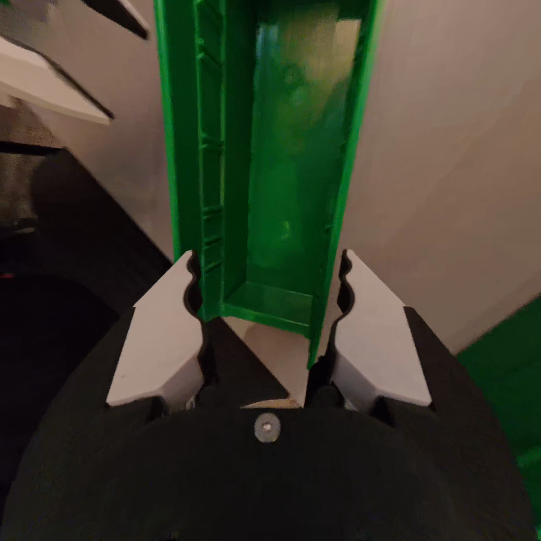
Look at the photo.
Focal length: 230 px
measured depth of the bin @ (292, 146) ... 193 millimeters.
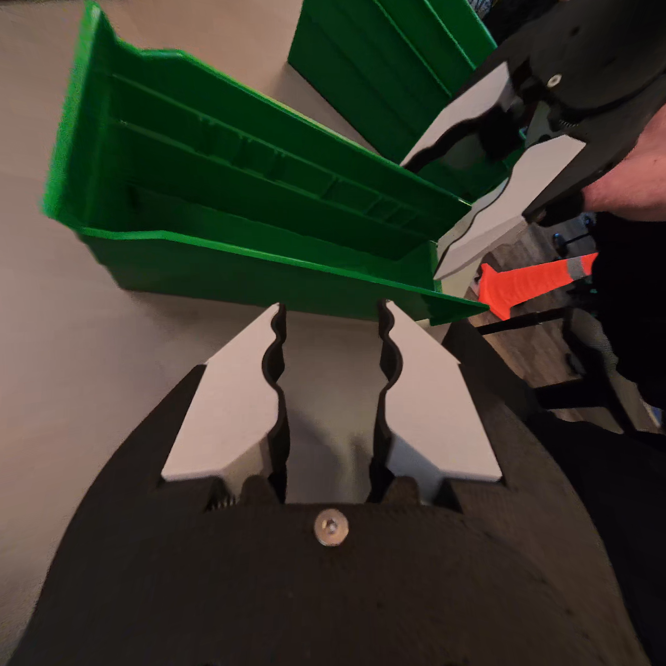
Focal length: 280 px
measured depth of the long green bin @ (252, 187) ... 212 millimeters.
